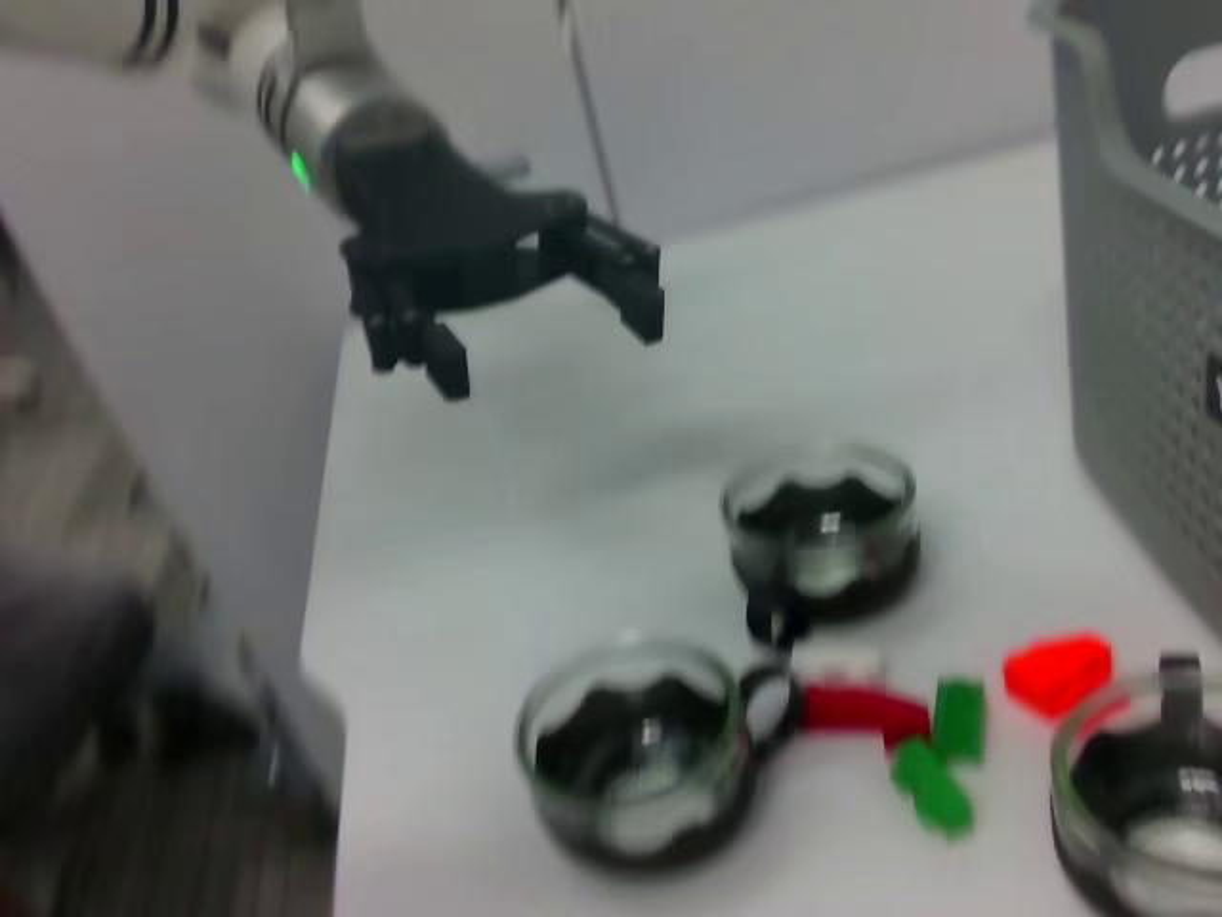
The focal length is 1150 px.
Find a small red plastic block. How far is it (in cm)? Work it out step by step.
Location: (1054, 673)
Opposite edges: (1009, 692), (1113, 658)
Span in pixels = √((1113 − 1009)² + (692 − 658)²) = 109 px
Real span ≈ 3.7 cm
Depth = focal length × real span / span in pixels = 1150 × 3.7 / 109 = 39.0 cm
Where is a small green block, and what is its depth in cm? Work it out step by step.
Location: (961, 696)
Opposite edges: (958, 681), (958, 759)
Span in pixels = 759 − 681 = 78 px
Real span ≈ 2.9 cm
Depth = focal length × real span / span in pixels = 1150 × 2.9 / 78 = 42.8 cm
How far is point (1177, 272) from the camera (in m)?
0.37
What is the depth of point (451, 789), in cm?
44.0
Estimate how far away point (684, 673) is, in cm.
41.0
